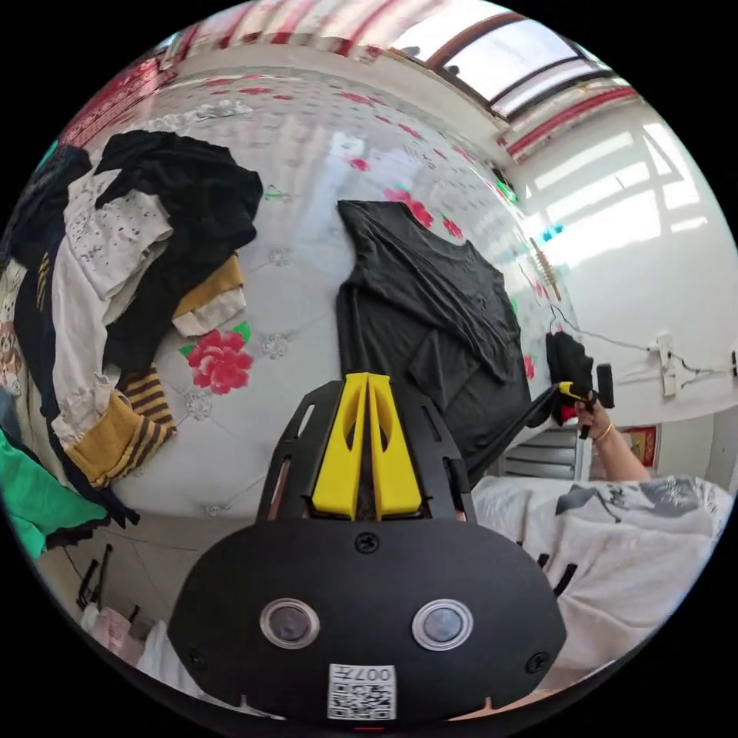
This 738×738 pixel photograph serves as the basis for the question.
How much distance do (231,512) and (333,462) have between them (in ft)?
0.864

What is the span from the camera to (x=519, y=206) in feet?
3.833

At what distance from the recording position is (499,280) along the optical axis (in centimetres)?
58.2

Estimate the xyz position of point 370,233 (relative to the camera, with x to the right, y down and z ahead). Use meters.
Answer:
(-0.003, -0.270, 0.356)

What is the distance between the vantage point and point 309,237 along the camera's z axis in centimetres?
31.2

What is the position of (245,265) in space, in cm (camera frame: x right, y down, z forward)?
(-18.3, -16.1, 25.8)

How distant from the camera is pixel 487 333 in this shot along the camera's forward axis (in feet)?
1.557

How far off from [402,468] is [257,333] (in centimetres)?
26.2

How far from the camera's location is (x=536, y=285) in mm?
846

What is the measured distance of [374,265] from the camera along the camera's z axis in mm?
348

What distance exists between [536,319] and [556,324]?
349 mm

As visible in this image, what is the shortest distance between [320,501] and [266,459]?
0.720 feet

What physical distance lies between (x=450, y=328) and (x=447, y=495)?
39.1cm

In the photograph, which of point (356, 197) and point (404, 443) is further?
point (356, 197)

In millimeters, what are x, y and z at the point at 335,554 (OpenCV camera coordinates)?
(-9, 45, 43)

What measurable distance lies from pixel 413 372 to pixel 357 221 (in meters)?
0.300

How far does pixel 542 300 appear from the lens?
2.740 ft

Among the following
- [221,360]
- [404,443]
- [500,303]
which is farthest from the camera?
[500,303]

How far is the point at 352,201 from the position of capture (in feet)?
1.186

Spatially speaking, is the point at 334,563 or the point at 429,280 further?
the point at 429,280

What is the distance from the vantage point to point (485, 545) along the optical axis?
0.043m

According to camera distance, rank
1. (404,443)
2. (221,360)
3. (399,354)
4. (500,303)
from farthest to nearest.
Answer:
(500,303) → (399,354) → (221,360) → (404,443)
